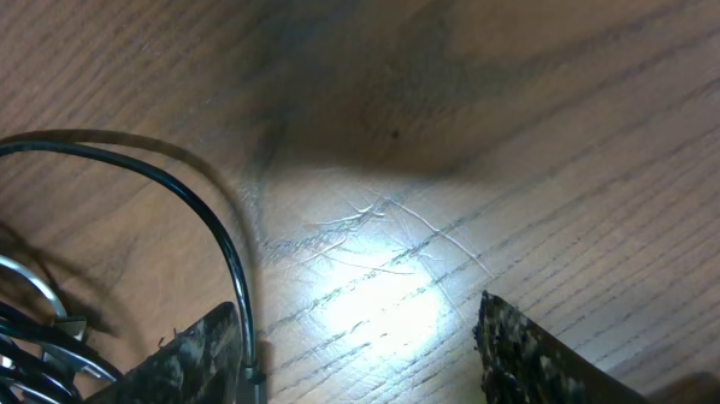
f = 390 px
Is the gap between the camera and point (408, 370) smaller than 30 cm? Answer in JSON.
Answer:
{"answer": true}
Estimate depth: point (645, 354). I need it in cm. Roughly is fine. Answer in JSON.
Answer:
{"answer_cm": 16}
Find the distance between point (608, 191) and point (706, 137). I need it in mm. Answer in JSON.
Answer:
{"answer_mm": 37}
